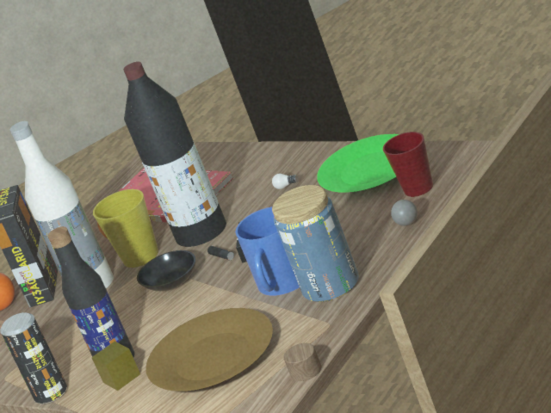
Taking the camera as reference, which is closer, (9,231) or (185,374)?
(185,374)

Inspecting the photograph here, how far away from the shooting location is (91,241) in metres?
2.908

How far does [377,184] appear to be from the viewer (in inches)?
114.28

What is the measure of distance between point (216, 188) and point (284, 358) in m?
0.613

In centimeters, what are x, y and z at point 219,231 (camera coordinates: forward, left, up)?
(296.4, 9.1, -3.9)

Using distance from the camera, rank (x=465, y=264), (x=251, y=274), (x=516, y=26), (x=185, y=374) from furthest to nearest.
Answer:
(x=516, y=26), (x=251, y=274), (x=185, y=374), (x=465, y=264)

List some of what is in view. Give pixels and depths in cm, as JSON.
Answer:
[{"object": "can", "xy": [34, 358], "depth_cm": 265.7}, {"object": "plate", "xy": [208, 349], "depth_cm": 267.2}]

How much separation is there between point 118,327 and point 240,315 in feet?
0.589

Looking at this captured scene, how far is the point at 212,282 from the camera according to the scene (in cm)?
284.3

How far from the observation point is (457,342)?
2.282m

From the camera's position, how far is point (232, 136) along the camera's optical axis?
5396 mm

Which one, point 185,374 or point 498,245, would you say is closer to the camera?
point 498,245

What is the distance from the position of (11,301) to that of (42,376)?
33.7 cm

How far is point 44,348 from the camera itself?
2667 mm

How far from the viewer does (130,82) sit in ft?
9.355

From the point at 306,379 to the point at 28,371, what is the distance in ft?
1.383

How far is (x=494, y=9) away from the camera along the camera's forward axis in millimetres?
5538

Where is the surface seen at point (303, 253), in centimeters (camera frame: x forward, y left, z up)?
(264.1, -4.0, -6.7)
